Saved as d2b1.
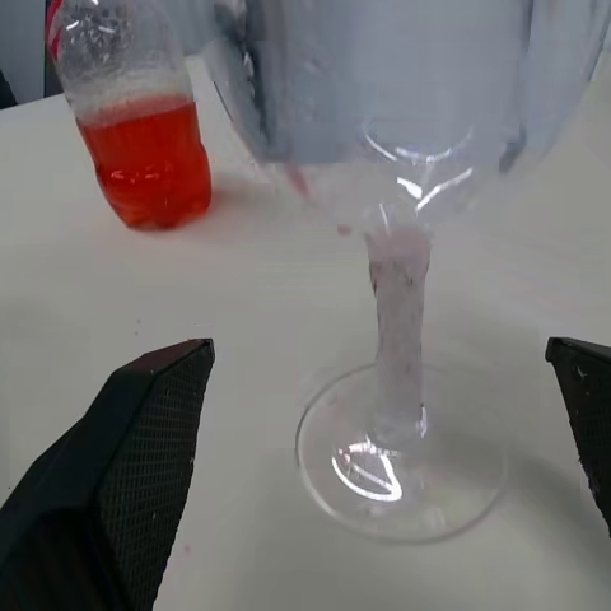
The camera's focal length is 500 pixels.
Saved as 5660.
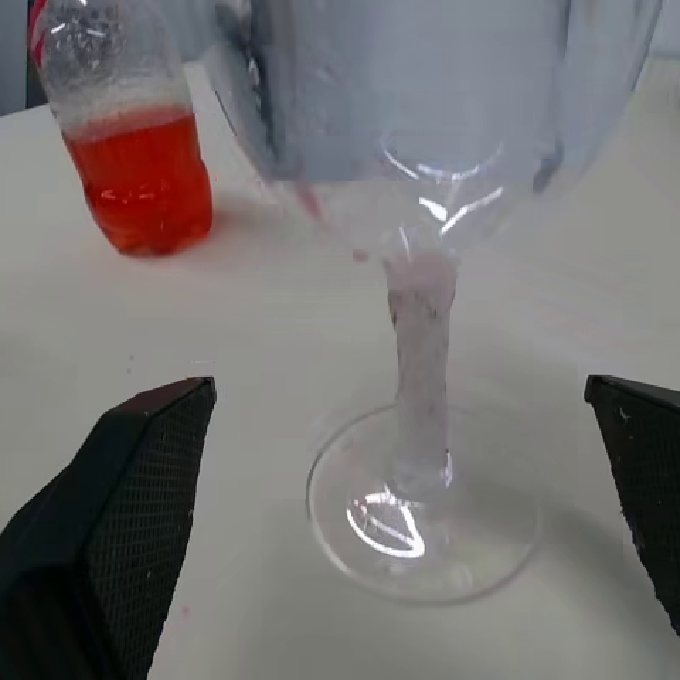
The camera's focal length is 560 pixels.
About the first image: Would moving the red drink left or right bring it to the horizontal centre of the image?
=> right
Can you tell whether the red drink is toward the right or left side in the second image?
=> left
